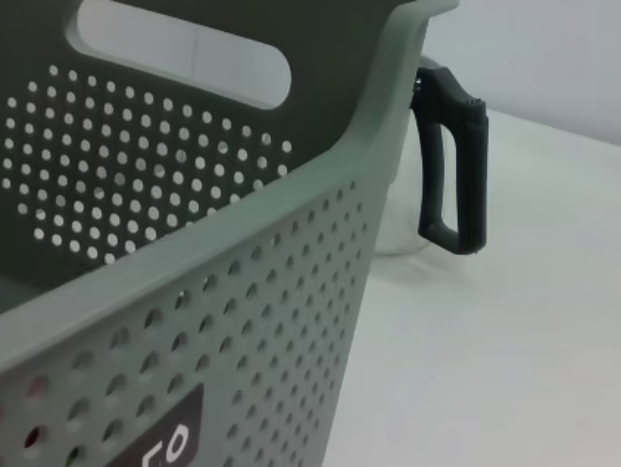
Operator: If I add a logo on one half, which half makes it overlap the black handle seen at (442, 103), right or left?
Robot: Right
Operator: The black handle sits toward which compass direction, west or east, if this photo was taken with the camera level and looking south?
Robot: West
